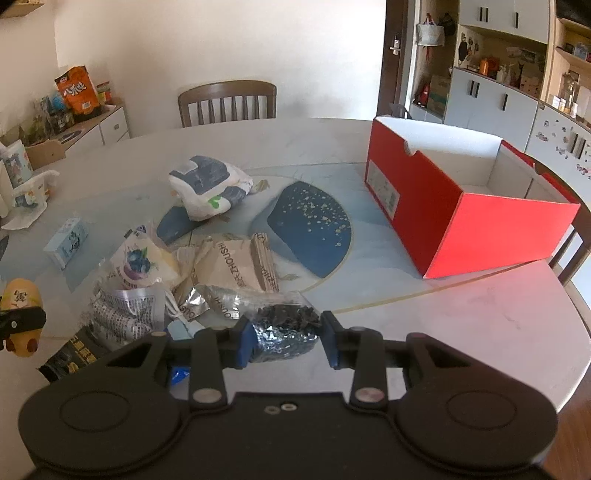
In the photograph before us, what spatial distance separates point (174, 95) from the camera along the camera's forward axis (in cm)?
106.8

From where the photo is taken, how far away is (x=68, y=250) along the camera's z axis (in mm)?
277

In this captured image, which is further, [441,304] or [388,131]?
[388,131]

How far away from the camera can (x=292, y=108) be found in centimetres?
123.6

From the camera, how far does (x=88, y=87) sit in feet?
2.42

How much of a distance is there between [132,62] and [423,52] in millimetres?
2839

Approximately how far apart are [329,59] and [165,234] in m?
1.24

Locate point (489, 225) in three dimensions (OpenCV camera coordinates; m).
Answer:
(0.197, -0.027, 0.217)

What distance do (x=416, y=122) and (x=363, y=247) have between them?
0.22 m

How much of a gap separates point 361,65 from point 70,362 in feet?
4.94

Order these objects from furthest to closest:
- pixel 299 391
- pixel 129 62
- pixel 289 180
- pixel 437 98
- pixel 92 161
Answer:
pixel 437 98
pixel 129 62
pixel 92 161
pixel 289 180
pixel 299 391

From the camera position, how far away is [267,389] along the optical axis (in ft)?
0.62

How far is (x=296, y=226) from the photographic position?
0.33 m

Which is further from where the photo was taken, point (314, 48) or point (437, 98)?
point (437, 98)

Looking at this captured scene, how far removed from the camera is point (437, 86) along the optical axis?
209.0cm

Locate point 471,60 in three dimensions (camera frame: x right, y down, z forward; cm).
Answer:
(169.2, -179.7, 165.2)

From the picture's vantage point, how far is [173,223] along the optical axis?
0.34 meters

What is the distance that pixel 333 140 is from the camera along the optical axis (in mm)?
549

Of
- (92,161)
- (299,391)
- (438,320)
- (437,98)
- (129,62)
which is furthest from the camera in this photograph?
(437,98)

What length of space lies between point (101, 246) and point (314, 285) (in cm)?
27.8

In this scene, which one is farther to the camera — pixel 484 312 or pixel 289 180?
pixel 289 180

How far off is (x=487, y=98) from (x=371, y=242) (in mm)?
2296

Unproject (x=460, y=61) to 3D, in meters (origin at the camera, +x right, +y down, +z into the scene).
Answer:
(1.583, -1.770, 1.708)
